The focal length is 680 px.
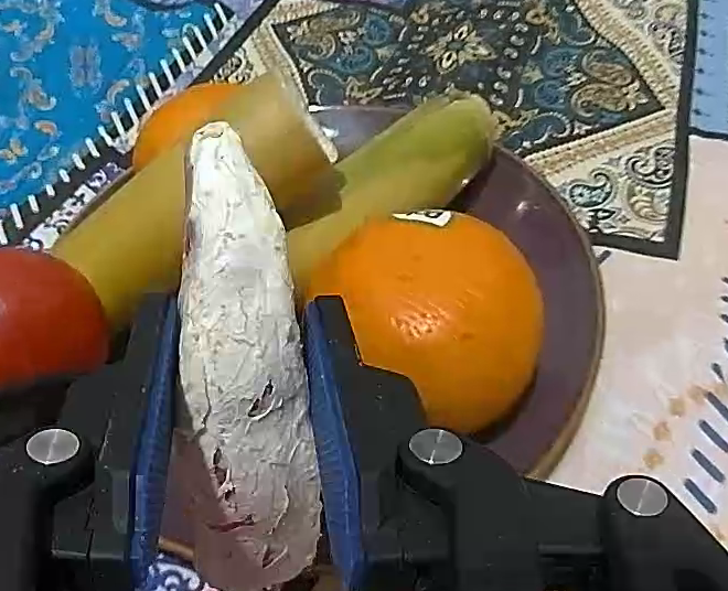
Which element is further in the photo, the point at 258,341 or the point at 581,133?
the point at 581,133

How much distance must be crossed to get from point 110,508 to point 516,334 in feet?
0.419

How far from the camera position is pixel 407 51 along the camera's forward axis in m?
0.335

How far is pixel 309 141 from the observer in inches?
7.37

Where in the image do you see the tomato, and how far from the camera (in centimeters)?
[15, 322], 15.1 centimeters

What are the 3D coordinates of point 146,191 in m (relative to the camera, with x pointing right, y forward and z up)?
(-0.066, 0.197, 0.031)

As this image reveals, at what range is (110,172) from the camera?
0.285 metres

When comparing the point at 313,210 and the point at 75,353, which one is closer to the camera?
the point at 75,353

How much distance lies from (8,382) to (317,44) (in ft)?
0.834

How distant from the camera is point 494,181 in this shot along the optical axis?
0.834ft

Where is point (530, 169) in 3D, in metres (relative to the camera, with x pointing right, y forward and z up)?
(0.064, 0.252, 0.045)

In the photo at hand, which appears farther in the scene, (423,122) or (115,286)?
(423,122)

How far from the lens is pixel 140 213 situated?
0.646ft

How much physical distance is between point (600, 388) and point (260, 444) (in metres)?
0.146

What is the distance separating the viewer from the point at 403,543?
7.2 cm

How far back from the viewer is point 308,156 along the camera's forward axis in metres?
0.189

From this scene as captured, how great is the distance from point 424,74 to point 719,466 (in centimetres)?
21.5

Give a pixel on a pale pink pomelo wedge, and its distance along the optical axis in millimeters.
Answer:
[242, 339], 103 millimeters

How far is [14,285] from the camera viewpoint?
154 mm
